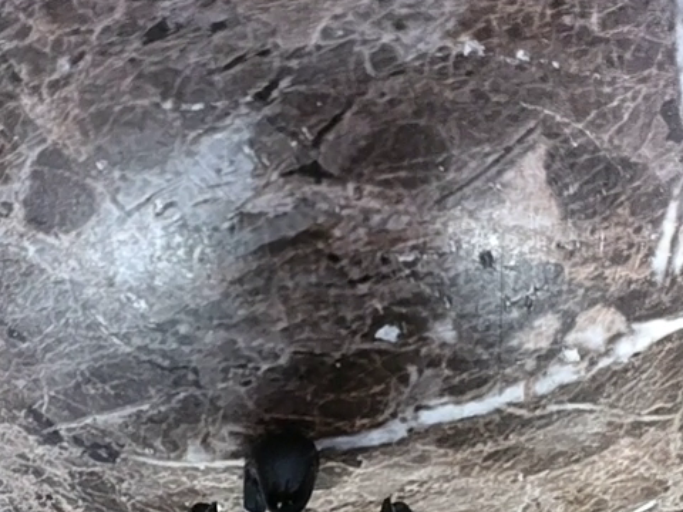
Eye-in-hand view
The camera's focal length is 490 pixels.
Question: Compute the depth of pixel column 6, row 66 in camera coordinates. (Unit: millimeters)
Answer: 68 mm

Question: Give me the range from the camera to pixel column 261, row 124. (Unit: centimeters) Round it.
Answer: 7 cm

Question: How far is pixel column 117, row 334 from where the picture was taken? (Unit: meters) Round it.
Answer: 0.09 m

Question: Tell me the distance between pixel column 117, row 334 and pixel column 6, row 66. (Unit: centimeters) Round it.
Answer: 6 cm

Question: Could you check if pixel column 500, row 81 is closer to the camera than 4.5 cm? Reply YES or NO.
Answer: NO

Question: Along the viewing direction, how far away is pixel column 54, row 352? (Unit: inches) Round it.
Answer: 4 in

